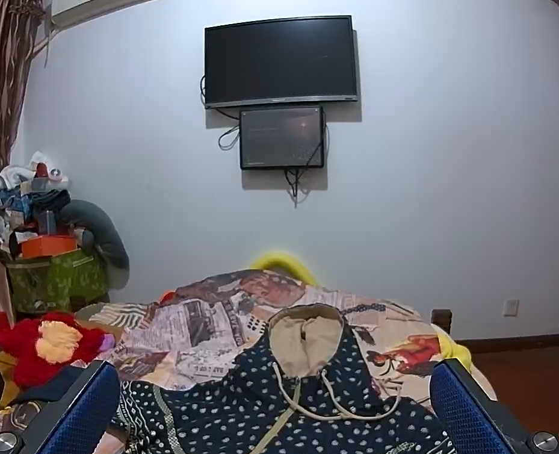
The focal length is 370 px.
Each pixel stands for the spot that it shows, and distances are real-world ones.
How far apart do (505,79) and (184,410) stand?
196.9cm

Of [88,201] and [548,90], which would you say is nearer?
[548,90]

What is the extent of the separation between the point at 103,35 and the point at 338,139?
1542 millimetres

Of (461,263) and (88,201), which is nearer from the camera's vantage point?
(461,263)

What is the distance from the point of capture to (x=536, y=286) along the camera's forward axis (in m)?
1.656

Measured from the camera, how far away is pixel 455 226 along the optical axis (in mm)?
1693

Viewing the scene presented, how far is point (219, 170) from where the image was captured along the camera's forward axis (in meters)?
1.842

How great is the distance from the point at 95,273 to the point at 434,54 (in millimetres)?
2127

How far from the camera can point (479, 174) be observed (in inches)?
64.36

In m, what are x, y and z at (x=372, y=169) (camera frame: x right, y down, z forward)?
(0.442, -0.278, 1.723)

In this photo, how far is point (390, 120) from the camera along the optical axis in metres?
1.673

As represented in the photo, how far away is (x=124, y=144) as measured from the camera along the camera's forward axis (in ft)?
6.225

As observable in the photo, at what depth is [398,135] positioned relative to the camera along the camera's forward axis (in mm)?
1677

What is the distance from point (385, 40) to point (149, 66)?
124.7cm

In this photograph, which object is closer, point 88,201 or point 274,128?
point 274,128

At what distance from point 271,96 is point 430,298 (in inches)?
50.24

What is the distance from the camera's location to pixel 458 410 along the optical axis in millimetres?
90

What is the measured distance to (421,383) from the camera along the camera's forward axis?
0.586 m

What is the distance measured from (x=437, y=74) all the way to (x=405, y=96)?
0.209 m

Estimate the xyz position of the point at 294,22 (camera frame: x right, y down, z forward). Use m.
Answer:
(0.076, -1.000, 1.612)

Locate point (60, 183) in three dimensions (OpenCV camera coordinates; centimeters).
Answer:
(-117.9, -25.4, 174.2)
